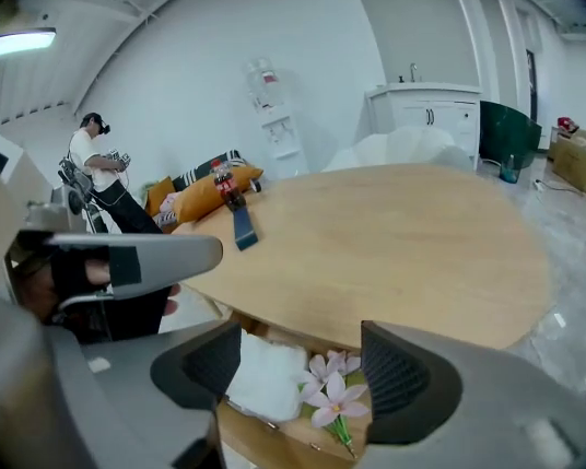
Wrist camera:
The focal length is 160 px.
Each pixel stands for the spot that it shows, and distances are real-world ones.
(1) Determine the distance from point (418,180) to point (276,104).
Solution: 53.7 in.
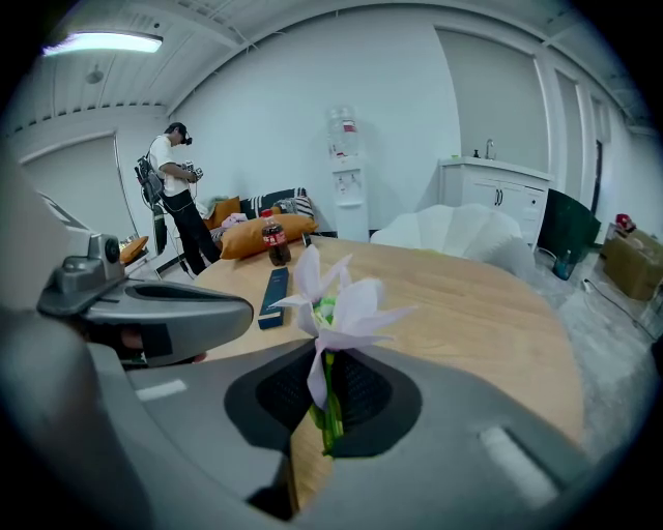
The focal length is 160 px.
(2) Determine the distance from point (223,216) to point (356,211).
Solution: 69.2 in.
